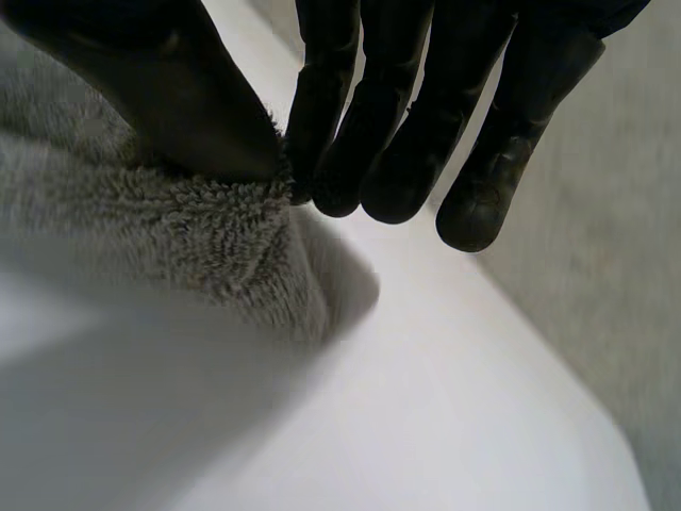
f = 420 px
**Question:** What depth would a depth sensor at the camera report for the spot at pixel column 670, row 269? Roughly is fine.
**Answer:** 537 mm

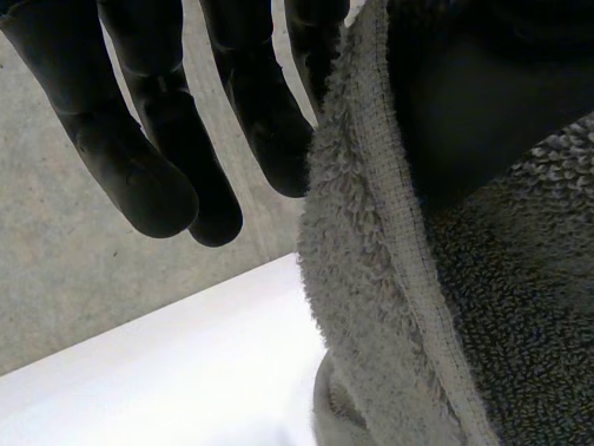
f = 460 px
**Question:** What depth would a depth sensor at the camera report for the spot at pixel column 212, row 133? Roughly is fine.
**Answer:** 701 mm

